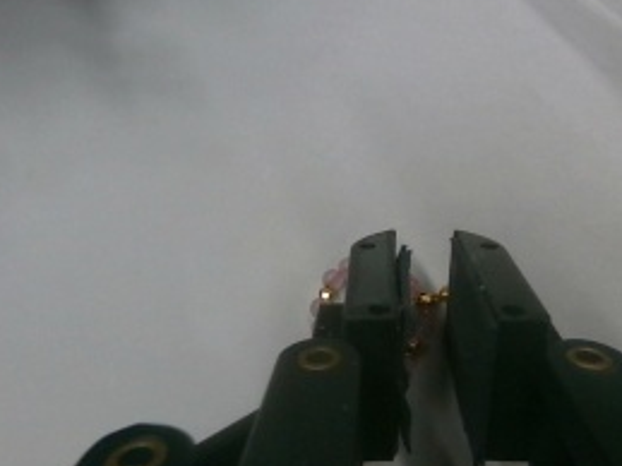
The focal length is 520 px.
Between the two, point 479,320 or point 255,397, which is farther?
point 255,397

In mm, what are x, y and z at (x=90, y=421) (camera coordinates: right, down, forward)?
(-45, 39, 111)

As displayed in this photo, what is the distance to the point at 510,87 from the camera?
0.140 m

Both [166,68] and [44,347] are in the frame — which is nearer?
[44,347]

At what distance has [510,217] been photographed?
0.393 ft

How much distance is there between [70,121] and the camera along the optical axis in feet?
0.512

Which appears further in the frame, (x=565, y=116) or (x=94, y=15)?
(x=94, y=15)

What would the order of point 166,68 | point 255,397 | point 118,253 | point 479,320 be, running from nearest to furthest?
point 479,320 → point 255,397 → point 118,253 → point 166,68

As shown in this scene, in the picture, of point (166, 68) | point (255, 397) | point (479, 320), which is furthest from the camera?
point (166, 68)

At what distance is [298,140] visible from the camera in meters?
0.141

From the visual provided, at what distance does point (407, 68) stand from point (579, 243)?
70 millimetres

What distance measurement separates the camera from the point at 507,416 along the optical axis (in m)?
0.068

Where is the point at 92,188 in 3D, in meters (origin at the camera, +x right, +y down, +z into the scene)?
(-0.056, -0.011, 0.142)

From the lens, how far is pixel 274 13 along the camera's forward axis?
16.9cm

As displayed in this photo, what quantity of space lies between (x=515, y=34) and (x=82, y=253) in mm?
133

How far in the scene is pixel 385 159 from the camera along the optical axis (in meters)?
0.133

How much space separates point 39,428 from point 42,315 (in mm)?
26

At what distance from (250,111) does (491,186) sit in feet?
0.225

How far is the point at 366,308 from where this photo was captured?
0.242ft

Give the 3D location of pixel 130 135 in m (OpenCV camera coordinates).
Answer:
(-0.049, -0.026, 0.150)

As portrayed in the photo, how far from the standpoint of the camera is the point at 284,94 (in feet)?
0.492

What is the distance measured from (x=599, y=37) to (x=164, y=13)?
5.30 inches
